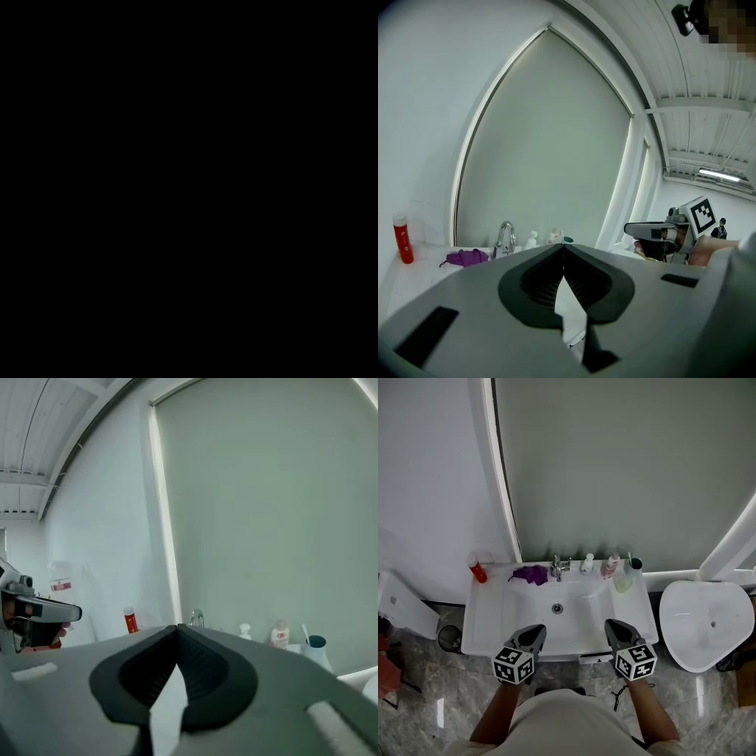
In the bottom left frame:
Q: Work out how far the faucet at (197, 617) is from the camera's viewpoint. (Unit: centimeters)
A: 54.0
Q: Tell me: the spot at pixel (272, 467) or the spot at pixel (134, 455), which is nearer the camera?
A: spot at pixel (272, 467)
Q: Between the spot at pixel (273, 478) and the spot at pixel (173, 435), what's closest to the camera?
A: spot at pixel (273, 478)
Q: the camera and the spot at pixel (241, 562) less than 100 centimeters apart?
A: Yes
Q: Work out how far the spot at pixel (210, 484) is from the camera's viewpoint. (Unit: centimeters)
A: 66.4
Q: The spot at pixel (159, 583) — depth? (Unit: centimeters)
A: 73.1
